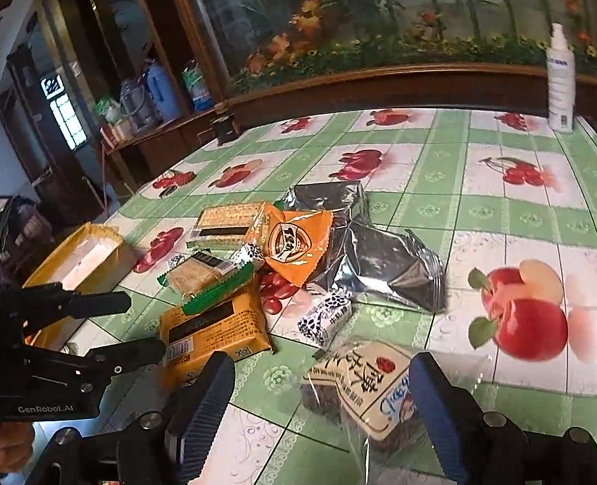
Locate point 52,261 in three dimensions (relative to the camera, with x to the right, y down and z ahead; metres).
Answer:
(-0.411, 0.019, 0.414)

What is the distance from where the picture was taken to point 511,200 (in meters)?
0.258

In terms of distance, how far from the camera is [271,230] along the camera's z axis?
277mm

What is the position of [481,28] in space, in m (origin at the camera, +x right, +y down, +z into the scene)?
(0.649, -0.823, 0.841)

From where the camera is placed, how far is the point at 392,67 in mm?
1052

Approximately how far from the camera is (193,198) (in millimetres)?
483

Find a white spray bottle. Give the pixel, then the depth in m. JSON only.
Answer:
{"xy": [560, 82], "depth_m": 0.298}

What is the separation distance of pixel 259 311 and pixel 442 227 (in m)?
0.168

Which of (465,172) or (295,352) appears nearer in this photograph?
(295,352)

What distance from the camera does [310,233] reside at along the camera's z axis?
25.9cm

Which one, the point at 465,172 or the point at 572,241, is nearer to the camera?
the point at 572,241

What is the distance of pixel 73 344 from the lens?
289 millimetres

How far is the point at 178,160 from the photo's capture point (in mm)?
1631

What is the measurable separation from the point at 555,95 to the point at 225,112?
25.62 inches

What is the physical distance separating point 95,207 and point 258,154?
3.786 meters

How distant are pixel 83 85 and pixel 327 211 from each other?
2.380 metres

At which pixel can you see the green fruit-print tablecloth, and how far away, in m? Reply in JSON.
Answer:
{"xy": [544, 206], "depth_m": 0.237}

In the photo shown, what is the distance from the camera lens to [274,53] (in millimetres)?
1237

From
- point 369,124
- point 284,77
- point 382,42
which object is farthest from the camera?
point 284,77
